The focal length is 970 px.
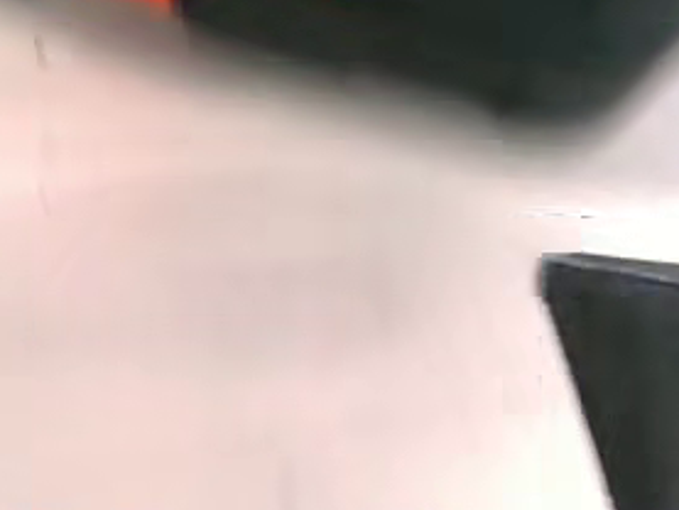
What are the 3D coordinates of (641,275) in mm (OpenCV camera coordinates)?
(26, 2, 91)

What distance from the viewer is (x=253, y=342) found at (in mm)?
167

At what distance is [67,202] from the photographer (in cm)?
17.1

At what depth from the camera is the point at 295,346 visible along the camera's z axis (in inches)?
6.68

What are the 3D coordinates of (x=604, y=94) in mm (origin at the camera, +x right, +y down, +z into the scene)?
(54, -33, 210)

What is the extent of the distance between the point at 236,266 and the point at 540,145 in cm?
8.0

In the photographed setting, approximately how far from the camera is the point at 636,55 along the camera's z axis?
20.2cm

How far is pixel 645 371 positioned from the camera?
0.09 meters

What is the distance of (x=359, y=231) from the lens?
0.19 metres

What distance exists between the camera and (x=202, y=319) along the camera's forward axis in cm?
16.6

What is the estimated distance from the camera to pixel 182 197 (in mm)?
180

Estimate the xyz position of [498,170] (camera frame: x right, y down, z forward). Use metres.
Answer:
(0.033, -0.018, 0.211)

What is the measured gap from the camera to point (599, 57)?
0.20 meters

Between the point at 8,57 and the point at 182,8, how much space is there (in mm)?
36
